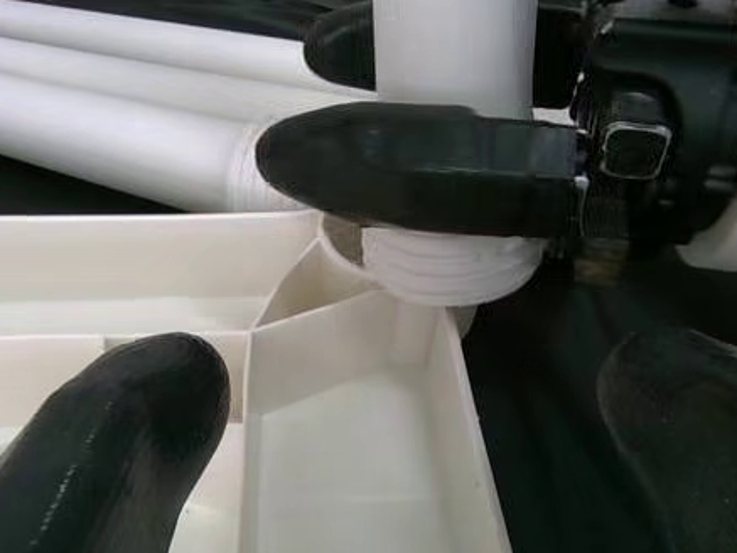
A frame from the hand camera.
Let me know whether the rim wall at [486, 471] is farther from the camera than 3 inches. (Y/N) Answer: Y
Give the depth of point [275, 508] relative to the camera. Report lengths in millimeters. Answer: 177 millimeters
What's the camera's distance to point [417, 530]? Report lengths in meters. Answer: 0.171 meters
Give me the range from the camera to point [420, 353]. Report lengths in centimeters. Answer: 20.8 centimeters
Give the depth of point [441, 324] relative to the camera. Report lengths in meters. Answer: 0.196 meters
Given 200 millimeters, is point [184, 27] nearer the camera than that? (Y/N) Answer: N
